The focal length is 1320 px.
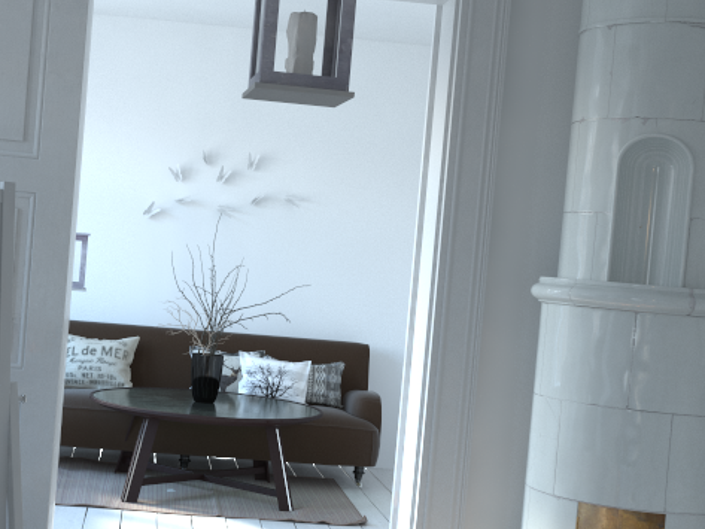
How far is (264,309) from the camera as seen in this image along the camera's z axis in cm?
866

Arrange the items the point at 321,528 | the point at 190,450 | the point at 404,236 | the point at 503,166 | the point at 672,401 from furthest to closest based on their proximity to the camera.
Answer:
the point at 404,236 → the point at 190,450 → the point at 321,528 → the point at 503,166 → the point at 672,401

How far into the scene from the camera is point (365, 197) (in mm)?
8755

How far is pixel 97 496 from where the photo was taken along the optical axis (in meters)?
6.82

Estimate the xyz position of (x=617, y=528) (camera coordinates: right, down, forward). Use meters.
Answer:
(0.84, 0.84, 4.26)

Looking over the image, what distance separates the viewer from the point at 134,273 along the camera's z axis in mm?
8524

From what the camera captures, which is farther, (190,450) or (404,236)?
(404,236)

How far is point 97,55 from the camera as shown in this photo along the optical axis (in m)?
8.47

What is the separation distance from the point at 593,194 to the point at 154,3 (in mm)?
4316

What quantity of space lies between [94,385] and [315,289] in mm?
1614

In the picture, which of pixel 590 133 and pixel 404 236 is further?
pixel 404 236

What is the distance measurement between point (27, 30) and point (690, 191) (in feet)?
7.33

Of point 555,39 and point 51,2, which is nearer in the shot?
point 51,2

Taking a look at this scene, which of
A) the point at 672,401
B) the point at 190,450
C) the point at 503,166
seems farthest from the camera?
the point at 190,450

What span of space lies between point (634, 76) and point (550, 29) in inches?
22.2

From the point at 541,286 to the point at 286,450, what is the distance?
3.52 metres

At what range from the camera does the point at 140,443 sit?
22.5 ft

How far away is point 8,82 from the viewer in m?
4.40

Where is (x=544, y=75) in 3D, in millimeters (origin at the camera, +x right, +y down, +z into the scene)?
(682, -674, 4815)

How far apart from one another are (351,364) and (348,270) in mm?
657

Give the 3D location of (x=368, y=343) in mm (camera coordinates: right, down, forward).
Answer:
(105, 524, 8765)

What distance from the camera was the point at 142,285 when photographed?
853 centimetres

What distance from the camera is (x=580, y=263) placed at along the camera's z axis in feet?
14.6
